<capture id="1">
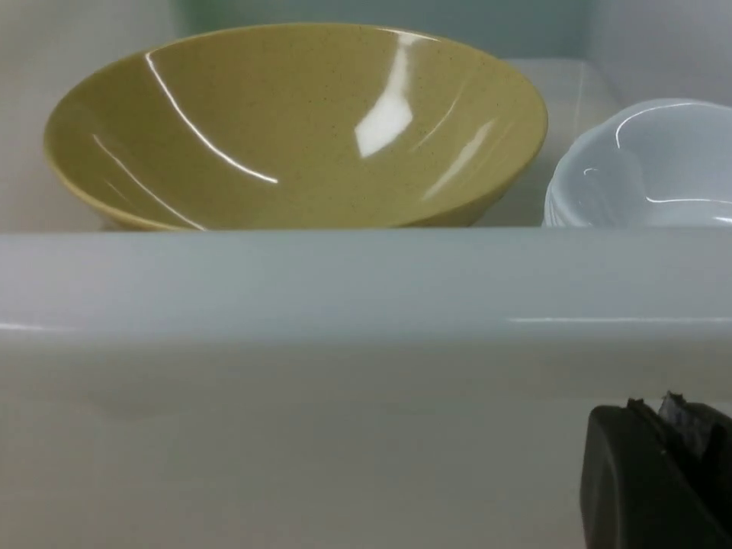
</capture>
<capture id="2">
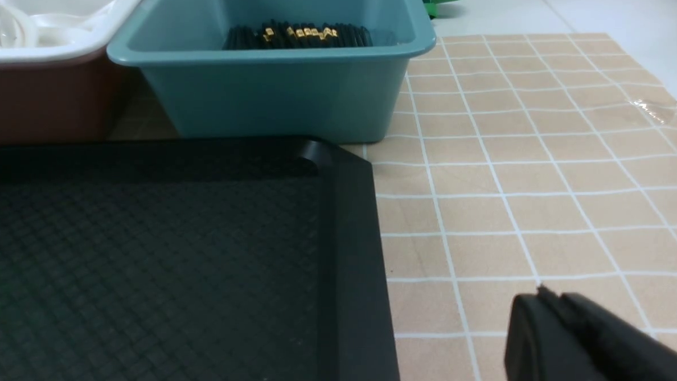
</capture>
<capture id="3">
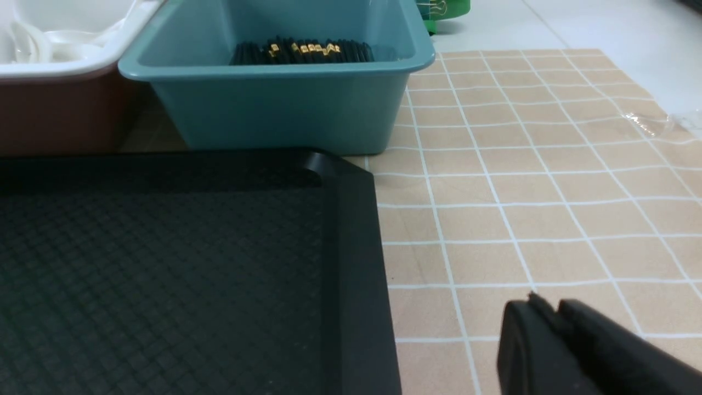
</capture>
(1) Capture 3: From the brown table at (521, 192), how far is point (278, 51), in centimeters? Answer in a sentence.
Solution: It comes to 34.0 centimetres.
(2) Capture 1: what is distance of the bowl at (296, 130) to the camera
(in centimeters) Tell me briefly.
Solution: Depth: 40.9 centimetres.
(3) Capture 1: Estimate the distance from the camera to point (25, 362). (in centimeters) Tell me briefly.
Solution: Depth: 12.1 centimetres.
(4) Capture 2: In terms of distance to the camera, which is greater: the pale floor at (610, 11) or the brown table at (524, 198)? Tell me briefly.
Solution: Farther: the pale floor
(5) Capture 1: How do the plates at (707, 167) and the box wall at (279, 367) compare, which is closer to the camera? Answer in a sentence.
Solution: I'd say the box wall.
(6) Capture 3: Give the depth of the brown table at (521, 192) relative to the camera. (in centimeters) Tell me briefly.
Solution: Around 38.0 centimetres.
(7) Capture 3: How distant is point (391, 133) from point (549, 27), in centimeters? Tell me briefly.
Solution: Looks like 35.6 centimetres.
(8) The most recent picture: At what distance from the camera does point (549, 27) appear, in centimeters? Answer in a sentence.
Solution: Its depth is about 66.6 centimetres.
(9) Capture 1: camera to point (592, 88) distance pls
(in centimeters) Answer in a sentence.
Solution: The camera is 55.1 centimetres from point (592, 88).
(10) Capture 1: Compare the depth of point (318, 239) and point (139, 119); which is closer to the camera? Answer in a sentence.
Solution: The closer one is point (318, 239).
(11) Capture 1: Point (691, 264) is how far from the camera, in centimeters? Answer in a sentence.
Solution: It's roughly 12.7 centimetres from the lens.
